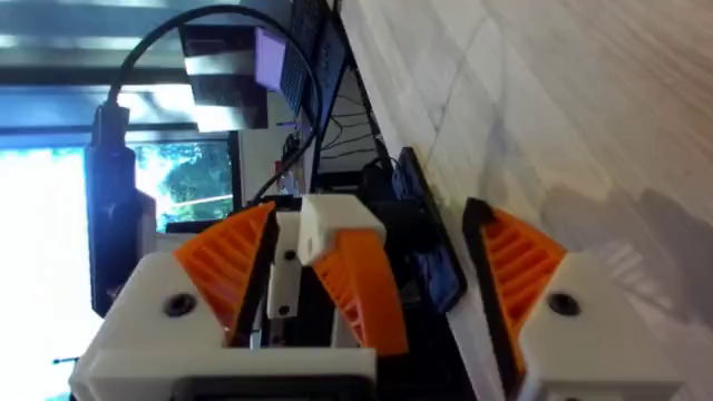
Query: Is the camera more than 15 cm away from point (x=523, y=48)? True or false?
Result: true
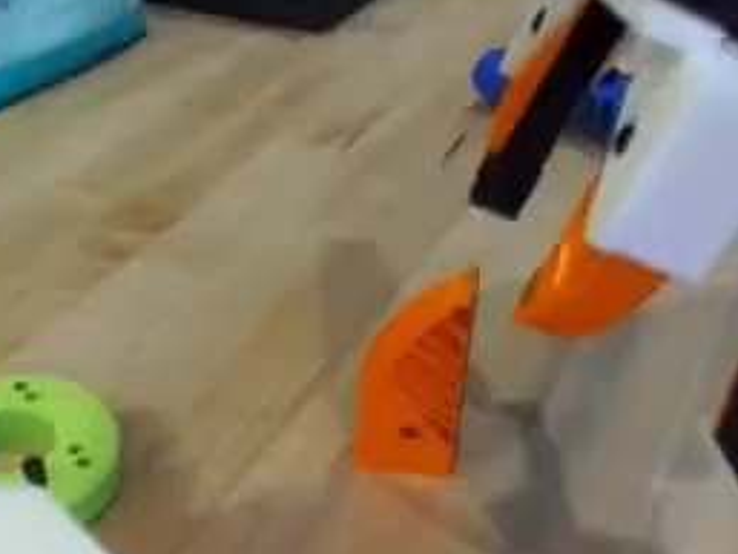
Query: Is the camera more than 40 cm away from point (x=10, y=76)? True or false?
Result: true
